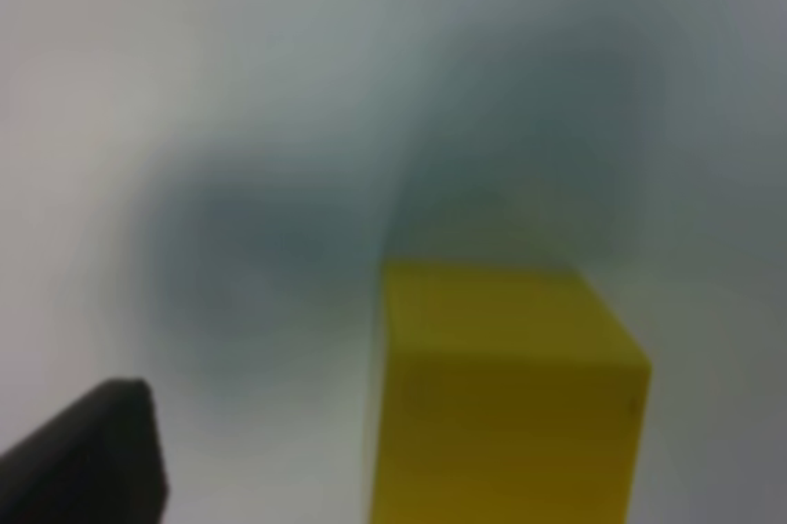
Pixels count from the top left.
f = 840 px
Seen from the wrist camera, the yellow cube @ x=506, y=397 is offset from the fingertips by 6 millimetres to the right.
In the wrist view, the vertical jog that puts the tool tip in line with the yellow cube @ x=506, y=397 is 4 millimetres up.
